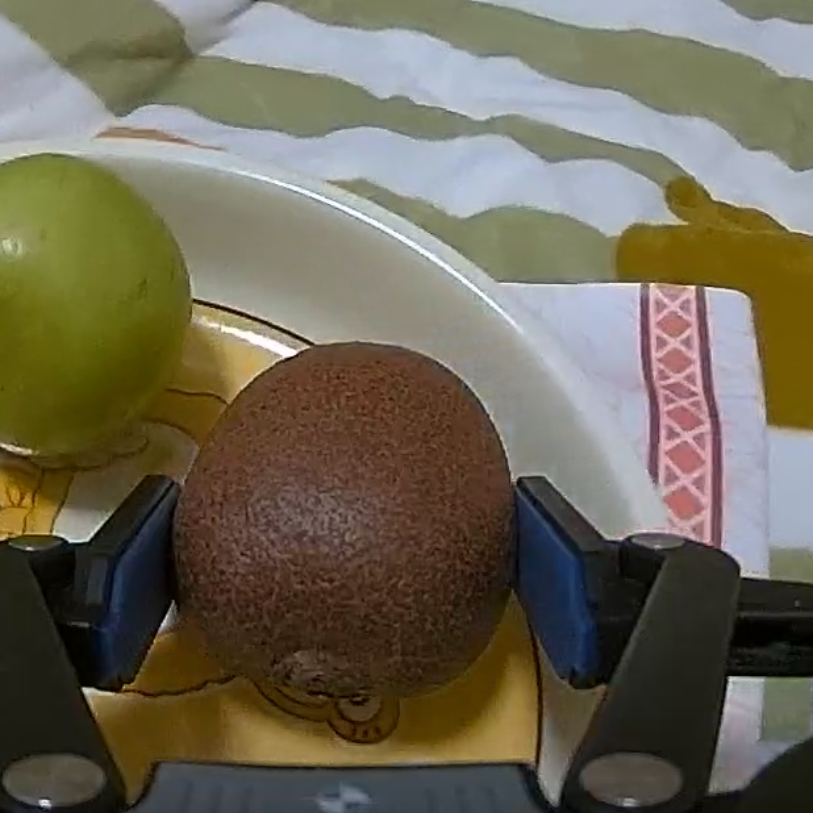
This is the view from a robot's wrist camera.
Suppose a robot drags the green apple a little to the left. Relative to the image, is that away from the centre or toward the centre?
1: toward the centre 2: away from the centre
2
Which direction, left or right in the image, do you nudge the green apple to move it farther from the kiwi?
1: right 2: left
2
